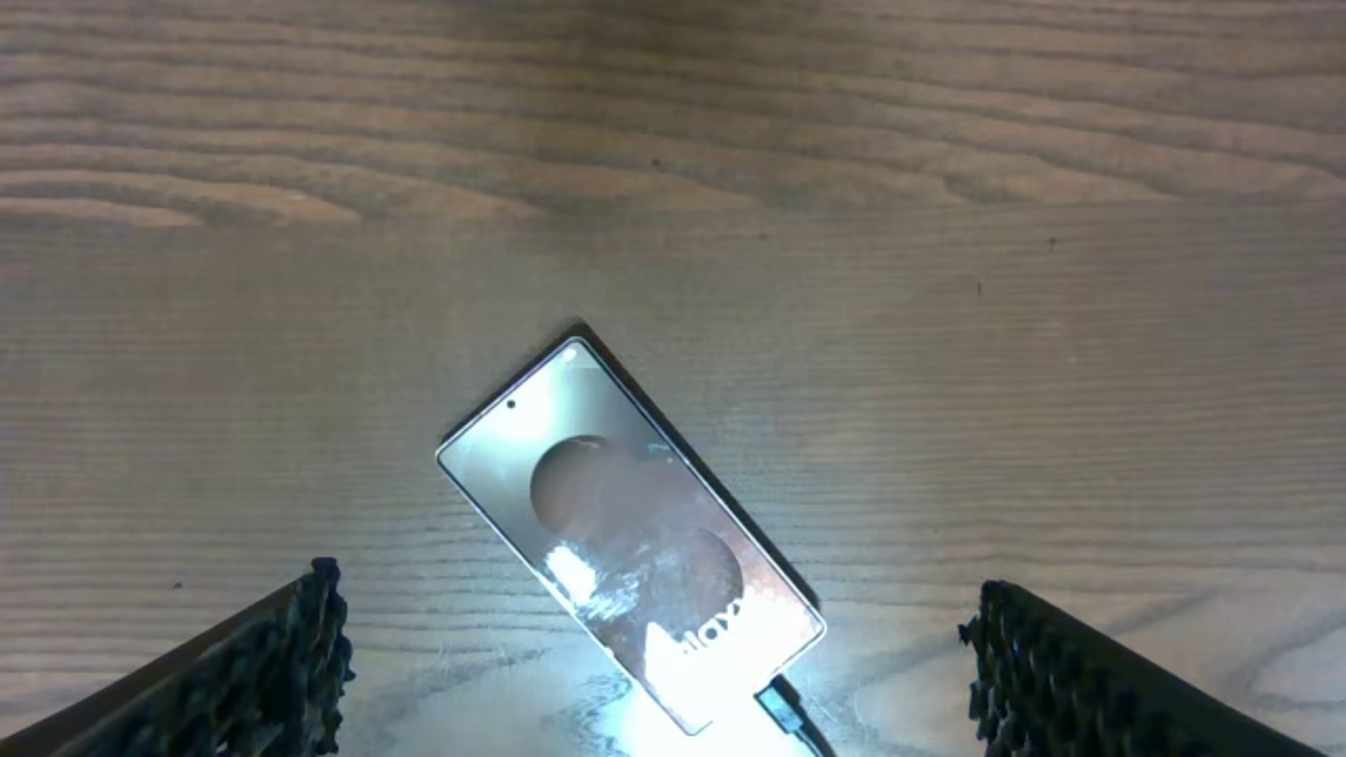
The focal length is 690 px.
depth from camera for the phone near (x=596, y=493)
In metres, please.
Roughly 0.274 metres.

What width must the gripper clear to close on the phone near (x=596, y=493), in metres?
Roughly 0.080 metres.

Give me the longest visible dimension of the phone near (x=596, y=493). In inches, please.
Looks like 6.4 inches.

